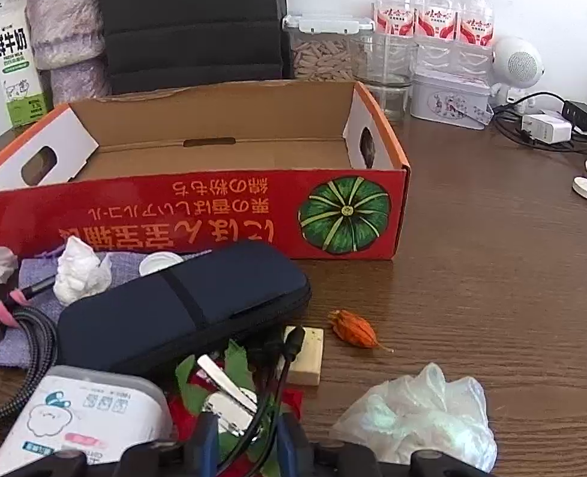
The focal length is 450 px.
> Do you see a small cream block anywhere?
Yes.
> Where in the image do you see a dried orange pod, and how far from the camera (in centimetres)? If it isn't there, say "none".
356,332, 23.8 cm
> between pixel 555,415 and pixel 442,214 which is further from camera
Pixel 442,214.
> How far does the camera sit from the long dark navy zip case at pixel 185,304? If it isn't there, say "none".
22.0 cm.
